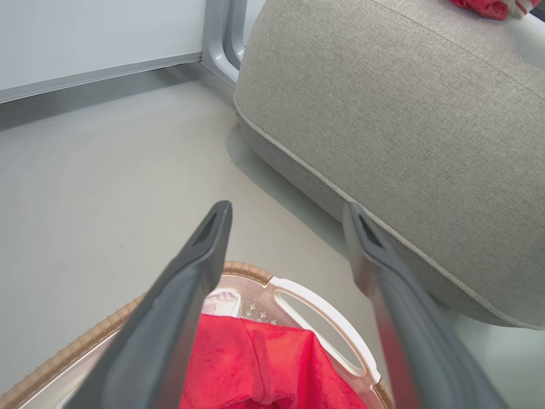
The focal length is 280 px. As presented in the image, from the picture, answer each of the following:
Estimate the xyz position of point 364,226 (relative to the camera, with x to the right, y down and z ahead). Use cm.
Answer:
(3.1, 0.8, 9.3)

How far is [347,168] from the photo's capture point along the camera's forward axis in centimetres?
36.1

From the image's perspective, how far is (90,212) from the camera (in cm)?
38.8

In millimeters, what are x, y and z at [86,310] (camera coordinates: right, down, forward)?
(-212, 121, 317)

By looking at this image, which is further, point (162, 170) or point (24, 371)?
point (162, 170)

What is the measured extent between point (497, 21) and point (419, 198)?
8.12 inches

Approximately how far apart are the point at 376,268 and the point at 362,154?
0.282 meters

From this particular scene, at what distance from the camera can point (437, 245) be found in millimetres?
338

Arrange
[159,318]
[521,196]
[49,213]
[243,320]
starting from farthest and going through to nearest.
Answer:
[49,213] > [521,196] > [243,320] > [159,318]

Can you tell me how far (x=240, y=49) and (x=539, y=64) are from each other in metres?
0.573

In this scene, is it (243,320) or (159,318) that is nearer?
(159,318)

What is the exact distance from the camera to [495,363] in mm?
421

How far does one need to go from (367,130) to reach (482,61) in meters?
0.125

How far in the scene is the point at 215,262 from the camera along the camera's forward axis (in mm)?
86

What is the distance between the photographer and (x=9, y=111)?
1.490ft

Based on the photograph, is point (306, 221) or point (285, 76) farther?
point (306, 221)

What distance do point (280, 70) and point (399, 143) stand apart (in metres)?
0.175

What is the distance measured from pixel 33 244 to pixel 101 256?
8.1 cm

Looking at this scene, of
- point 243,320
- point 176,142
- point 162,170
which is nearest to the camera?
point 243,320

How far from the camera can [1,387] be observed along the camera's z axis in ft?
0.840

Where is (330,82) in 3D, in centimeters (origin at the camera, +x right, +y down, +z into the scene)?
(6.9, -14.3, 31.8)

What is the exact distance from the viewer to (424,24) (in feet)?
0.877

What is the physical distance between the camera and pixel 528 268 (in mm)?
287
